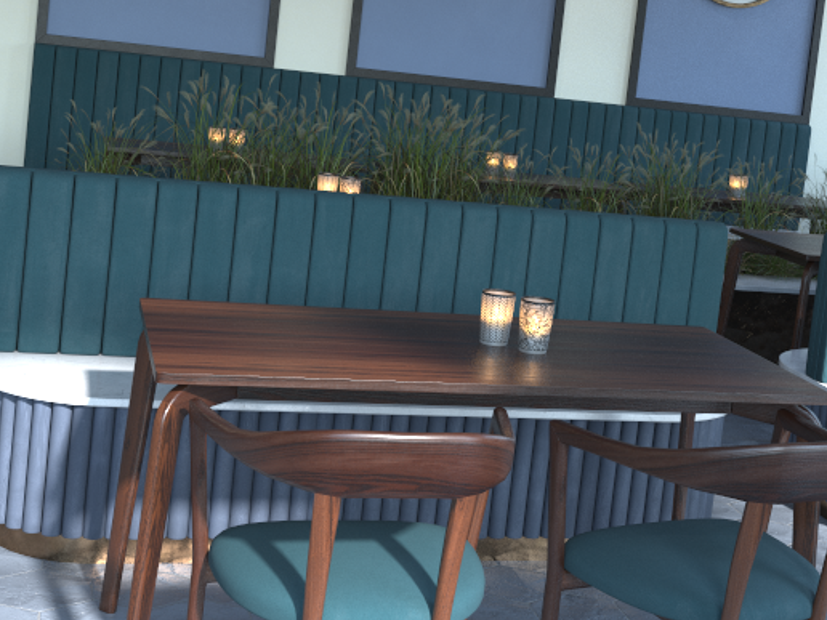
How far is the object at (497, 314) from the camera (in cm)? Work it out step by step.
Endpoints: (499, 289), (492, 347)
Actual size ≈ 13.3 cm
Apparent size = √((499 - 492)² + (347 - 289)²) = 58 px
Focal length ≈ 1420 px
Distance from the camera = focal length · actual size / apparent size = 1420 · 13.3 / 58 = 325.6 cm
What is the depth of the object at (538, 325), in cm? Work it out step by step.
Endpoints: (539, 297), (532, 354)
Actual size ≈ 13.0 cm
Apparent size = √((539 - 532)² + (354 - 297)²) = 57 px
Distance from the camera = focal length · actual size / apparent size = 1420 · 13.0 / 57 = 323.9 cm
